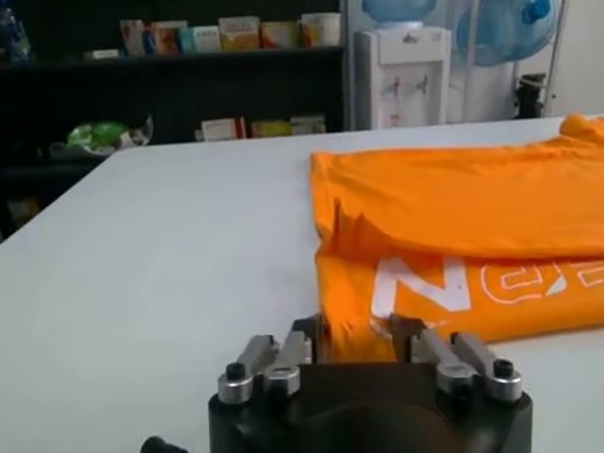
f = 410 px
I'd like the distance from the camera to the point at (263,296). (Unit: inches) 10.6in
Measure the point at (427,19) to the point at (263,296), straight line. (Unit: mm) 1667mm
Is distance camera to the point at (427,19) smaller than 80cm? No
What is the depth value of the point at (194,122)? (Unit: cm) 179.5cm
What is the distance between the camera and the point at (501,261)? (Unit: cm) 27.4cm
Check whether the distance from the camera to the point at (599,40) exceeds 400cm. No
